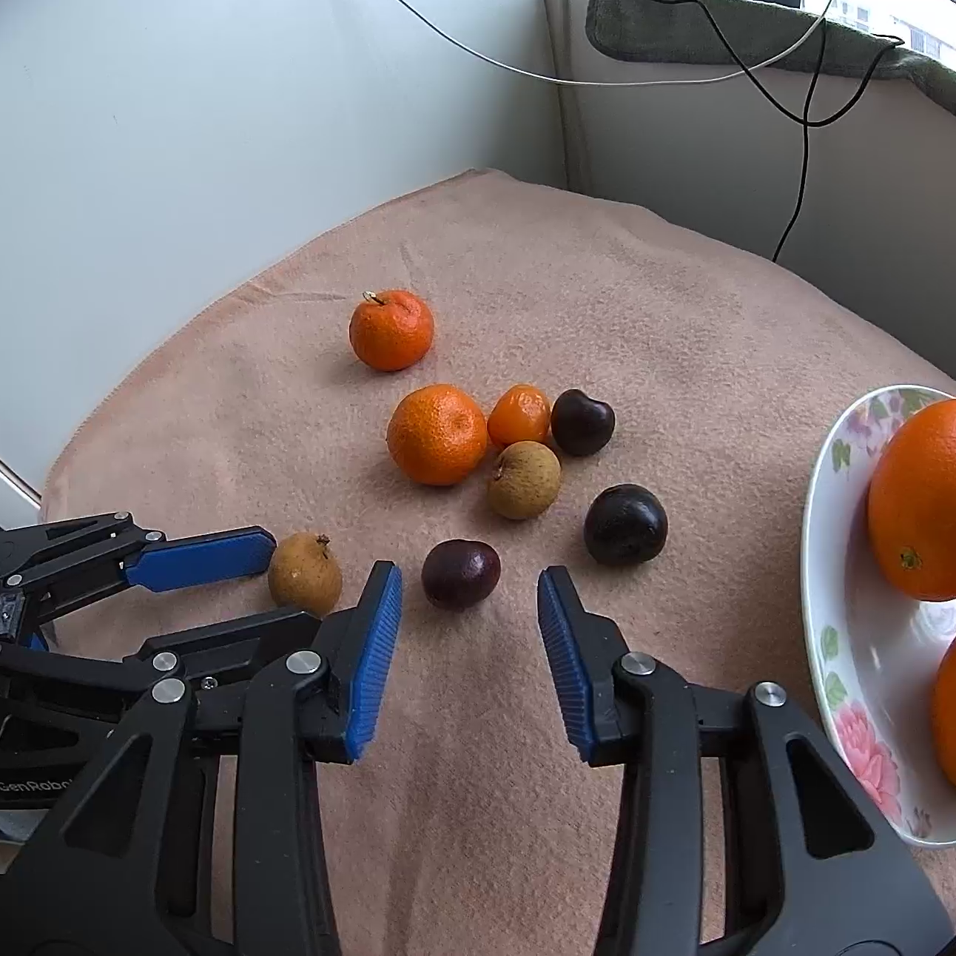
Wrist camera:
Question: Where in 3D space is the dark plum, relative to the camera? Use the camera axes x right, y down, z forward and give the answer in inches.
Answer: [0.0, 1.3, 5.1]

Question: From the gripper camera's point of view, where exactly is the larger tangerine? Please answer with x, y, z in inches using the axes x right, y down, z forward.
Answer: [-0.4, -0.4, 6.1]

